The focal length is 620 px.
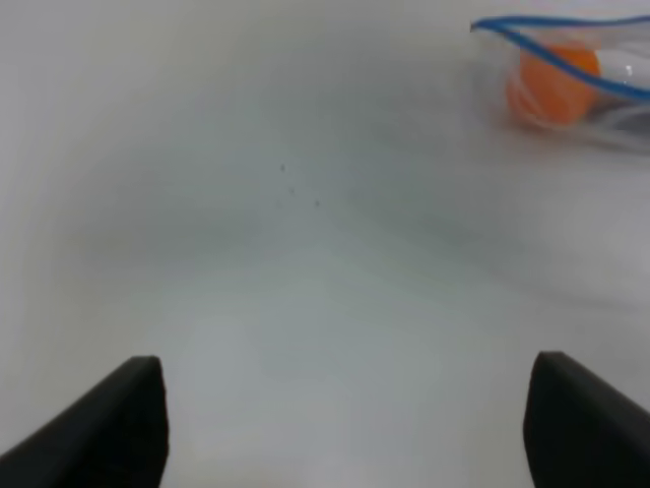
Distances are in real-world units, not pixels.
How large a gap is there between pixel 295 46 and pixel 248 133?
127 millimetres

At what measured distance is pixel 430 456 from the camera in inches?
15.25

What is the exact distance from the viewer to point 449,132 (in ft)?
1.814

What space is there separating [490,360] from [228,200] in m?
0.243

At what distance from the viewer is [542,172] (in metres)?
0.528

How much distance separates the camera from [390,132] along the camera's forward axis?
0.552 metres

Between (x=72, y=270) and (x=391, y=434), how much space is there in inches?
10.71

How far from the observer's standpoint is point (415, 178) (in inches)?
20.65

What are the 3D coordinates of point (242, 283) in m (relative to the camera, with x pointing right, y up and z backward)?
(-0.062, -0.033, -0.472)

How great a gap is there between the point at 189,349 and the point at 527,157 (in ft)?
1.069

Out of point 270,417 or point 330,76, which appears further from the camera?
point 330,76

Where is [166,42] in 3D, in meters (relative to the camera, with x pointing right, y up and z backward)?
(-0.157, 0.198, -0.621)

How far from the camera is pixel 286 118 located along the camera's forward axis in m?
0.562

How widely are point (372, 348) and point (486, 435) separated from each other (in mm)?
94

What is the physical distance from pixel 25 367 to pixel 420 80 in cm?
41.6

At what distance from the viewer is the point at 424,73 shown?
1.962 ft

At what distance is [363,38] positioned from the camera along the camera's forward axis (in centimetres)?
63.0

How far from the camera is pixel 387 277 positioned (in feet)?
1.547

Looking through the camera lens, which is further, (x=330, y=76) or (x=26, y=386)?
(x=330, y=76)

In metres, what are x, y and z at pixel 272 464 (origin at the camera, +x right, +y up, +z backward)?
(-0.032, -0.140, -0.388)
